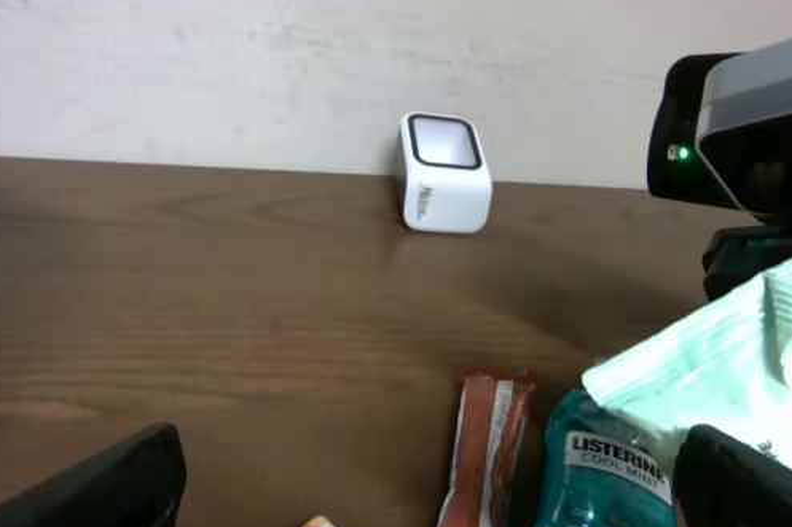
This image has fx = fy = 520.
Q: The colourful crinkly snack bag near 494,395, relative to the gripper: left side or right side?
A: right
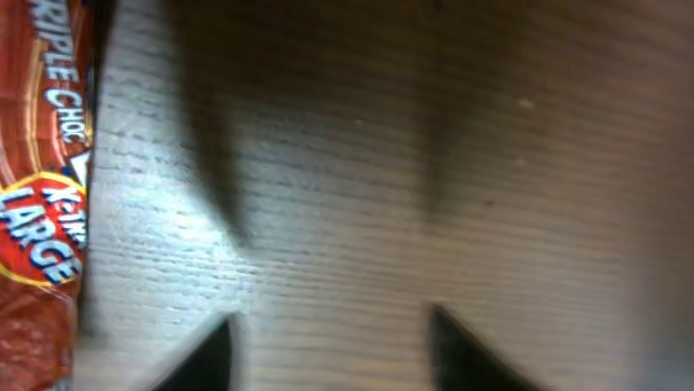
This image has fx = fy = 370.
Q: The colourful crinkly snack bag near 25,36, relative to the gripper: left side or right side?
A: left
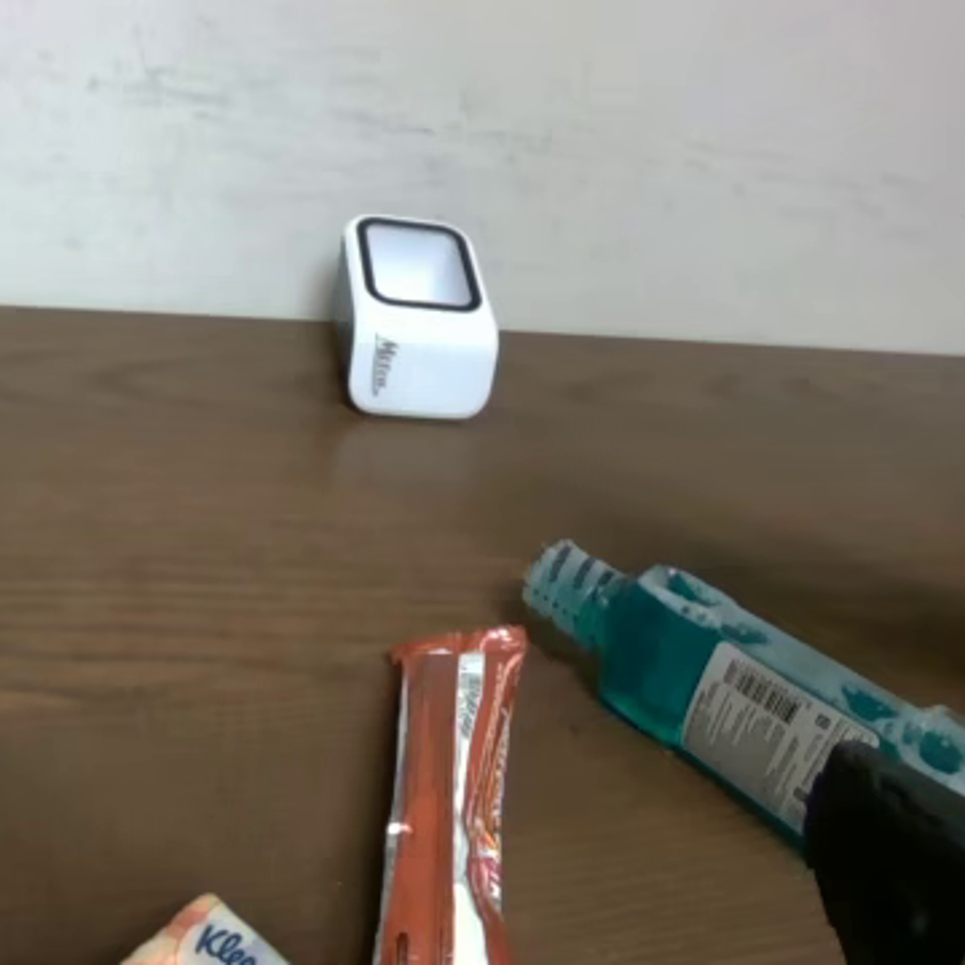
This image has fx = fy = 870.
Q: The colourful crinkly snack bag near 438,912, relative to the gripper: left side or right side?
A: right
